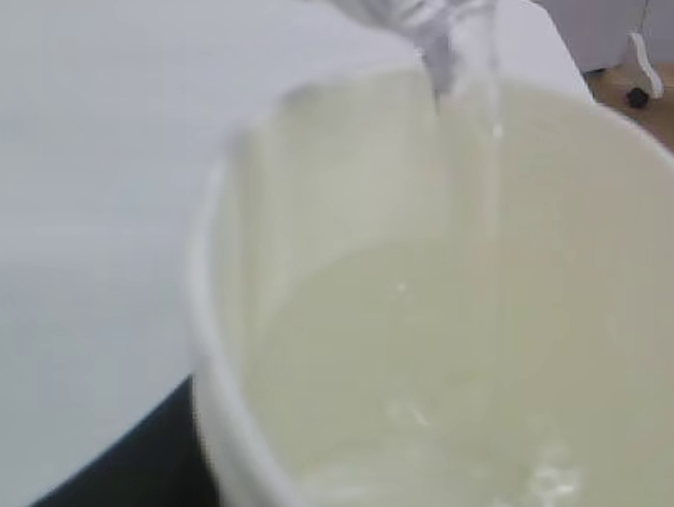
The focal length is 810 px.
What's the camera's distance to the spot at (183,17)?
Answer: Approximately 481mm.
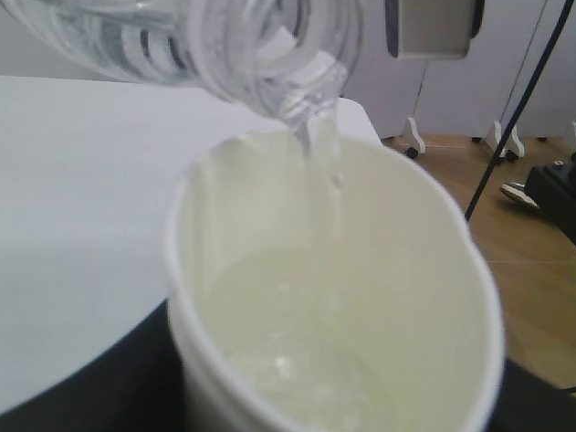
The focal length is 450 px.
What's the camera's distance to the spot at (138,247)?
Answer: Approximately 295mm.
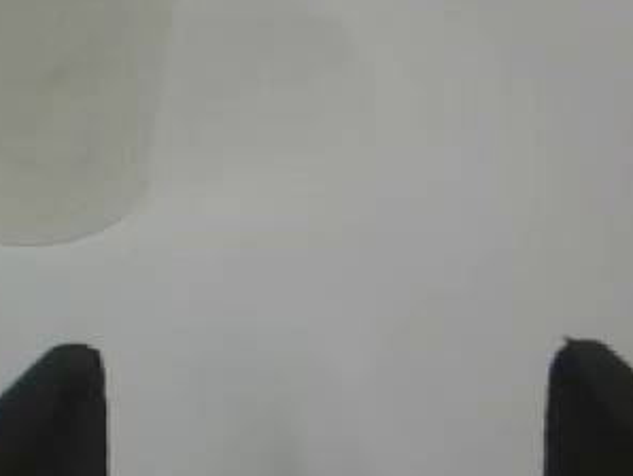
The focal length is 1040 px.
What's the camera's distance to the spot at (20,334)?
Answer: Approximately 220mm.
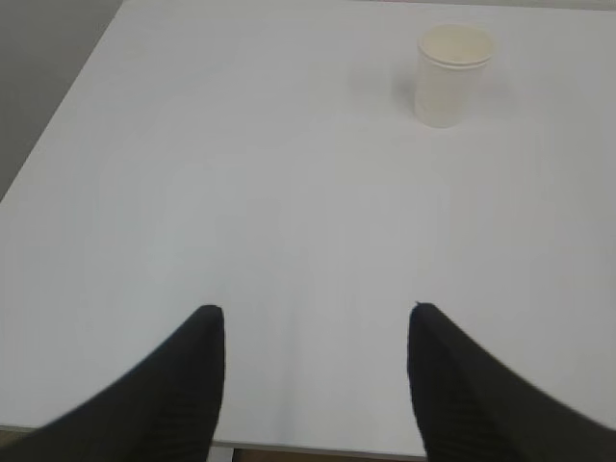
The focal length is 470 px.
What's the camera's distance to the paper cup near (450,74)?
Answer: Approximately 459mm.
